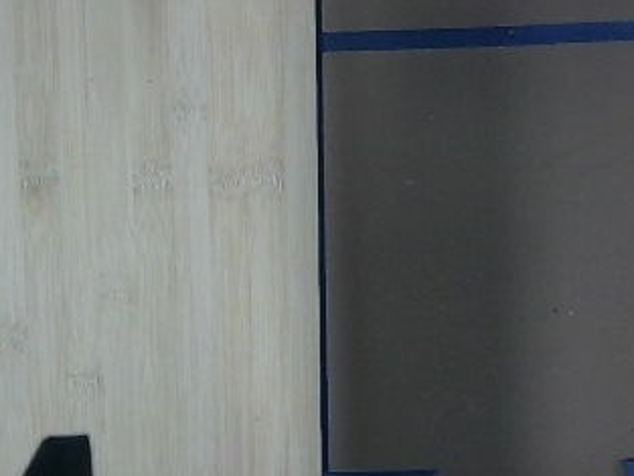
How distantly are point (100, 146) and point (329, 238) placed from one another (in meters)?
0.127

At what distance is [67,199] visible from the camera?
469 millimetres

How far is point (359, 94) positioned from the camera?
477mm

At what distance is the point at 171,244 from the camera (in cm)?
47.7

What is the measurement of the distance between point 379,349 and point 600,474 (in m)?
0.141

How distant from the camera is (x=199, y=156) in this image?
1.533 feet

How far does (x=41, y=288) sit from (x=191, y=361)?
0.086m

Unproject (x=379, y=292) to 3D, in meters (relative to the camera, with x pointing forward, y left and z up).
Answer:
(0.503, -0.033, -0.029)

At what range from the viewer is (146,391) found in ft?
1.625

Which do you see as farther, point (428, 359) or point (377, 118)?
point (428, 359)

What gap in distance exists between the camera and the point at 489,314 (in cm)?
50.8

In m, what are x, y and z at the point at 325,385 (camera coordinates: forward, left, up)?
(0.513, -0.004, -0.079)

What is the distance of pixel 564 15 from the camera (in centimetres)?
47.1

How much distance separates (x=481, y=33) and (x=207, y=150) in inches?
5.94

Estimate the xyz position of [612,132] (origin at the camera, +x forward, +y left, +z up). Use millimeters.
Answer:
(486, -152, 55)

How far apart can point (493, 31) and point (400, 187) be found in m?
0.093

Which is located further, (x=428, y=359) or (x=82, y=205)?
(x=428, y=359)

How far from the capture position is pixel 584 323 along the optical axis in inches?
20.08

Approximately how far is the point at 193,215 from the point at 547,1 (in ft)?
0.687

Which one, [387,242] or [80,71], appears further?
[387,242]

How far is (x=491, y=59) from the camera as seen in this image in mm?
475
